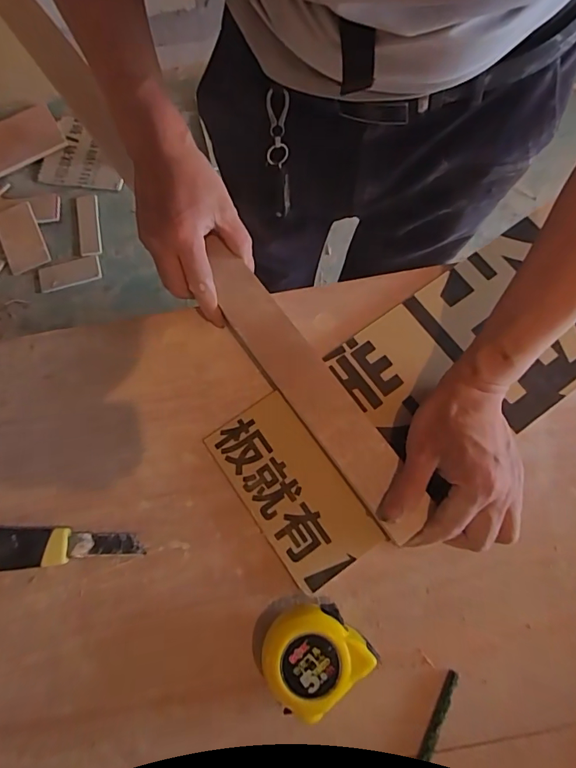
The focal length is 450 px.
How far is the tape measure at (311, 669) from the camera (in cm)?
34.3
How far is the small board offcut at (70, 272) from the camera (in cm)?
131.1
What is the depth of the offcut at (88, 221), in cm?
135.8
